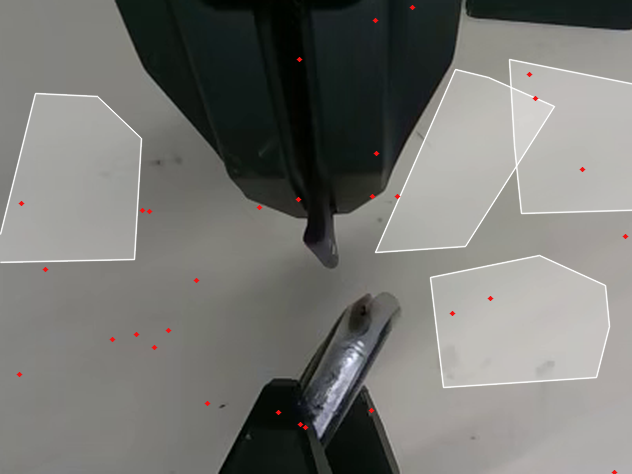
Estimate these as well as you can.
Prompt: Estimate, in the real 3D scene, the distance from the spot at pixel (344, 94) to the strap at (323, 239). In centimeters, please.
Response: 3.1

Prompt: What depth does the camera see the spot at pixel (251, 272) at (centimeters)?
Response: 16.7

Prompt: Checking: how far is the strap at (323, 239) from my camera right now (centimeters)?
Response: 9.3

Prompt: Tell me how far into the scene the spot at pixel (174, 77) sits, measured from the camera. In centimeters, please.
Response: 6.9

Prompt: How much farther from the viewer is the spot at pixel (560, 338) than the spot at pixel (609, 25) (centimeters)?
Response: 7.5

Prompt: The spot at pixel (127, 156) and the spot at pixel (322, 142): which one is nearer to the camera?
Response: spot at pixel (322, 142)

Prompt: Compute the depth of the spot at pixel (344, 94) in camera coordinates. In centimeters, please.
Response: 6.6

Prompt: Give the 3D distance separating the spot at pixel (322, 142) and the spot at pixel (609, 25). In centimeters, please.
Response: 13.2

